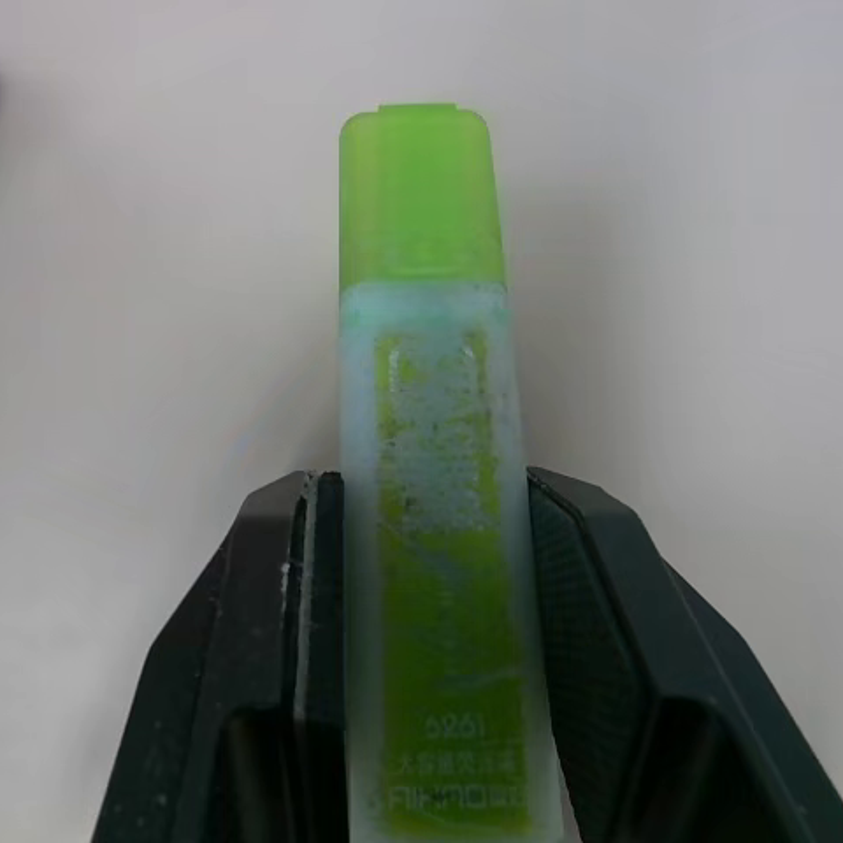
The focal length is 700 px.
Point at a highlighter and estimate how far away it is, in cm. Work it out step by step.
Pixel: (434, 475)
Edge pixels: (345, 480), (526, 470)
Size in the image = √((526 - 345)² + (480 - 470)²) = 181 px
Physical size ≈ 2.2 cm
Distance = focal length · physical size / size in the image = 700 · 2.2 / 181 = 8.5 cm
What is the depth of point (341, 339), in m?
0.092
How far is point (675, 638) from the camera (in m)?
0.061
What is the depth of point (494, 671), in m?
0.076
